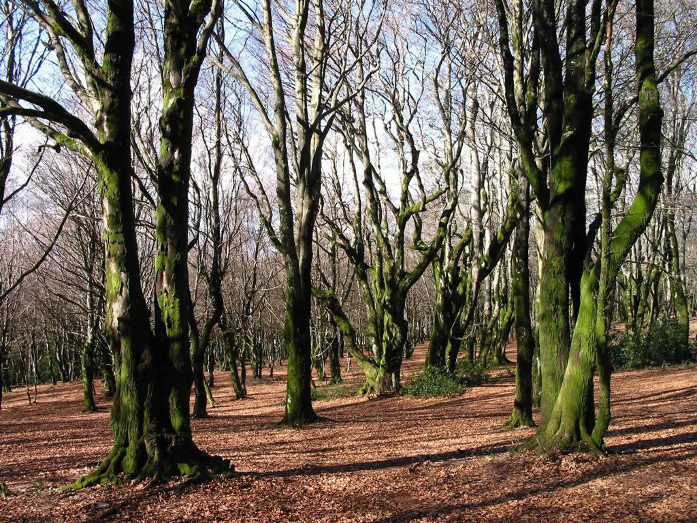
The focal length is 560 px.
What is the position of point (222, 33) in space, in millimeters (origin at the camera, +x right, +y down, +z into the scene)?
(-2493, -4534, 11023)

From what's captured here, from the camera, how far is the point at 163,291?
208 inches

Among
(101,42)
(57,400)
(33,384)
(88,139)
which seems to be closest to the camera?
(88,139)

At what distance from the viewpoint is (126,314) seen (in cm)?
486

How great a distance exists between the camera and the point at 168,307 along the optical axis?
522 centimetres

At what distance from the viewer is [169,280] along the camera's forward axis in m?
5.26

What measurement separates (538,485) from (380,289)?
387 inches

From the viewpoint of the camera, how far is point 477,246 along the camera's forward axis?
14680 mm

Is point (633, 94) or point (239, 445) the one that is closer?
point (239, 445)

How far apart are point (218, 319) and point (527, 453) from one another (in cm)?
834

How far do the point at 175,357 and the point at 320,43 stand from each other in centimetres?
771

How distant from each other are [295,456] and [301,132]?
591 cm

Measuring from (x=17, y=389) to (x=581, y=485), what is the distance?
32.8 m

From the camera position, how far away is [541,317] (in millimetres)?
6195

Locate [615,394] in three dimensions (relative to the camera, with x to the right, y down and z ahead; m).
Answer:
(5.77, 2.87, 11.98)

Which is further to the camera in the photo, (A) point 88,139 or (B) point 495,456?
(B) point 495,456

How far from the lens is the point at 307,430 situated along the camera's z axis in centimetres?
933

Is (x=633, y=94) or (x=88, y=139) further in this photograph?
(x=633, y=94)

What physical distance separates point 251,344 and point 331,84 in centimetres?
1795

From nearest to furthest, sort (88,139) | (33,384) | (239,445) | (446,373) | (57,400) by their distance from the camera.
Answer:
1. (88,139)
2. (239,445)
3. (446,373)
4. (57,400)
5. (33,384)

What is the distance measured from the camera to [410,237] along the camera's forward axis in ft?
132

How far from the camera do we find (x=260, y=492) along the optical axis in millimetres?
4695

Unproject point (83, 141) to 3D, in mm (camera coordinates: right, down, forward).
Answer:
(-2292, -1033, 4801)
